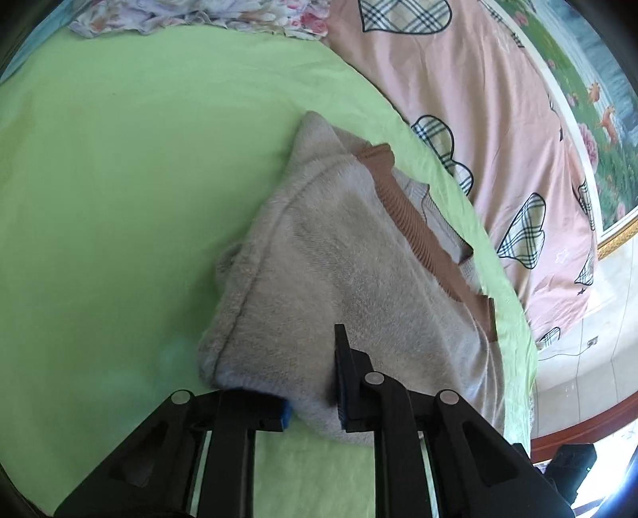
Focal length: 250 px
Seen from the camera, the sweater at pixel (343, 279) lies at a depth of 12.7 centimetres.
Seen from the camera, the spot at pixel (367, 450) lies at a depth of 12.0 centimetres.
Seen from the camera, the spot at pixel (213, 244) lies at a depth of 11.8 centimetres.
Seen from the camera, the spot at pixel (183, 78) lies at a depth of 13.6 centimetres.
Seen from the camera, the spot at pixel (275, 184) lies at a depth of 16.0 centimetres.
